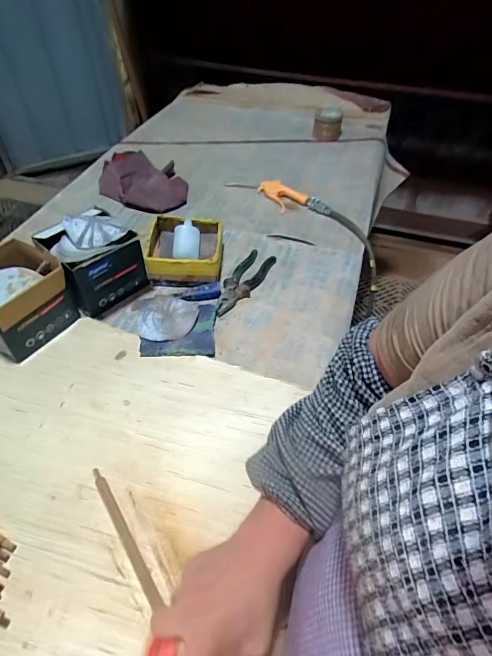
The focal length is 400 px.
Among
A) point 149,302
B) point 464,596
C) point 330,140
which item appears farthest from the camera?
point 330,140

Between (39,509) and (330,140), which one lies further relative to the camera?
(330,140)

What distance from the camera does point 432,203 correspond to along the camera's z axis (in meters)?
1.649

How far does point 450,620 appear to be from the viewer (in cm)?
15.9

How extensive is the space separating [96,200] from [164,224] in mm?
262

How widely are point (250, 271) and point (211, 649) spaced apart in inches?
24.07

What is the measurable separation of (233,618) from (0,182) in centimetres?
249.9

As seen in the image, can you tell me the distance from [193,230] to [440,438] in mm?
660

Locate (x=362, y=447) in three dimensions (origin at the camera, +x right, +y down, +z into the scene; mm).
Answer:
(74, 76, 251)

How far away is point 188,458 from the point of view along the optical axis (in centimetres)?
53.3

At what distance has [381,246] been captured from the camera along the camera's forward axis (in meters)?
1.793

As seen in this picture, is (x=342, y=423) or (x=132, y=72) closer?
(x=342, y=423)

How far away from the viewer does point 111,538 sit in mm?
466

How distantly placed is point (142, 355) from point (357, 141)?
2.890ft

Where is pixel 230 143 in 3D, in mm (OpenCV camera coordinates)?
(-45, -515, 1102)

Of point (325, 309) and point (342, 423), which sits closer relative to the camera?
point (342, 423)

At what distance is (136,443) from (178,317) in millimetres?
220

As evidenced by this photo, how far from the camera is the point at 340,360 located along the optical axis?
0.355 metres

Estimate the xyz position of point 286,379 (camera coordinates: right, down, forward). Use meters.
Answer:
(0.063, 0.080, 0.618)

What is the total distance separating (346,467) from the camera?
262 millimetres

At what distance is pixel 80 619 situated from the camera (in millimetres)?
416

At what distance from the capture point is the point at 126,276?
69.4 centimetres

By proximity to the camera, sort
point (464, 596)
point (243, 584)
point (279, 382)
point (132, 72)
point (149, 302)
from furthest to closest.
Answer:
point (132, 72) > point (149, 302) > point (279, 382) > point (243, 584) > point (464, 596)
